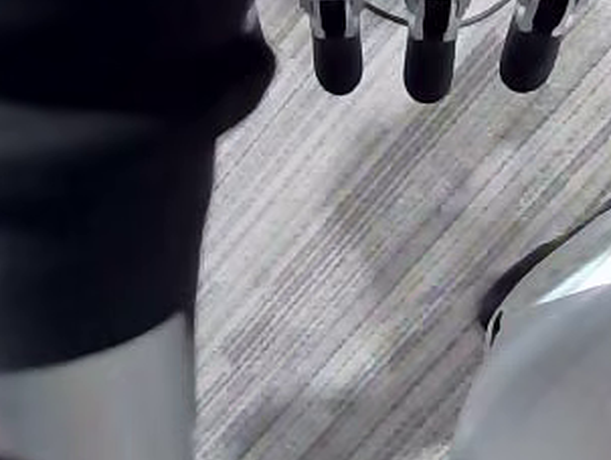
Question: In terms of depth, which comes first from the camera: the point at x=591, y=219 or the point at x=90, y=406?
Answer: The point at x=90, y=406

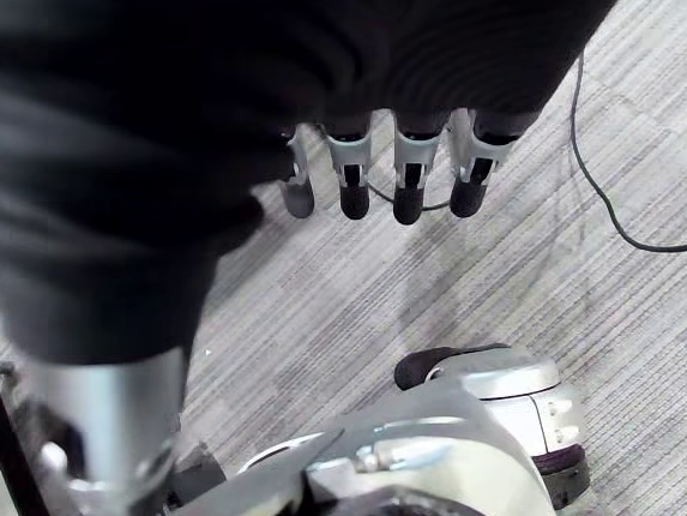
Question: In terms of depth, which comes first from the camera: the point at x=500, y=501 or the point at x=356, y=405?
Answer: The point at x=500, y=501

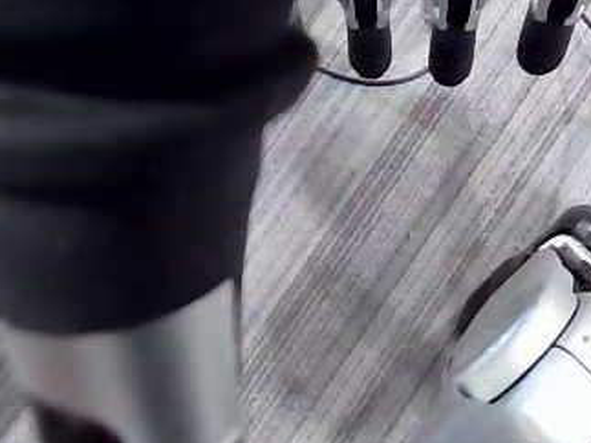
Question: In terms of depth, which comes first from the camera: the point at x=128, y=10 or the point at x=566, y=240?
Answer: The point at x=128, y=10

